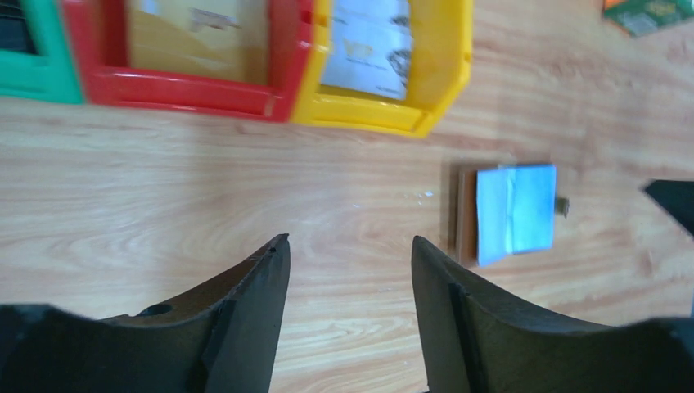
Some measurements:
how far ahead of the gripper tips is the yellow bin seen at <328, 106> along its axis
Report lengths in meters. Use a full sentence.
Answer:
The approach-axis offset between the TCP and the yellow bin seen at <328, 106> is 0.13 m.
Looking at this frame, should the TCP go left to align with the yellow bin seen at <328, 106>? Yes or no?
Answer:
yes
